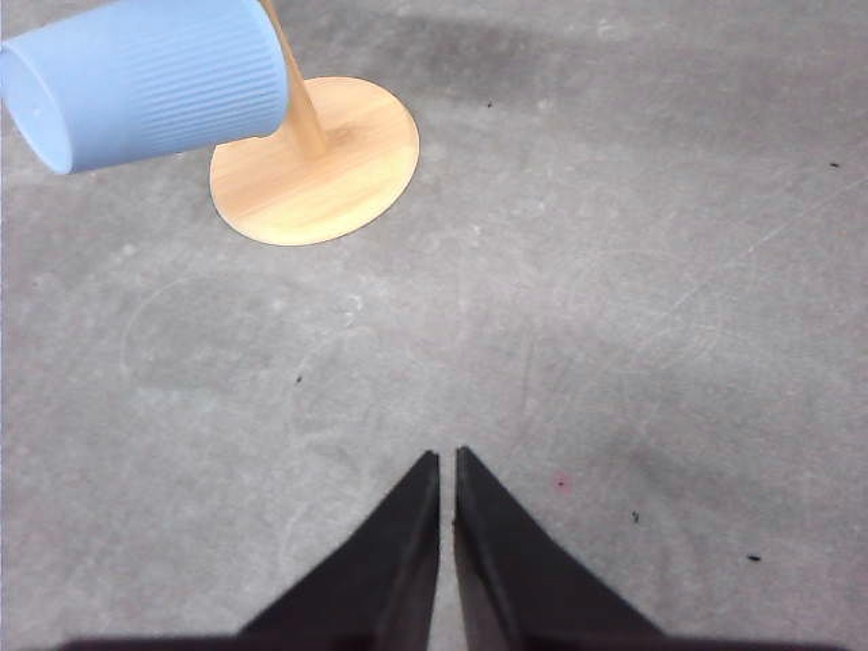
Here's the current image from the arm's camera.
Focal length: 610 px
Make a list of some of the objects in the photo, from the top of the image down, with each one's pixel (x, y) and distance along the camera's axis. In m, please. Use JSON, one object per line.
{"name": "light blue cup", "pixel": [118, 82], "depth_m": 0.263}
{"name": "wooden mug holder", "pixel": [345, 149], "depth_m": 0.423}

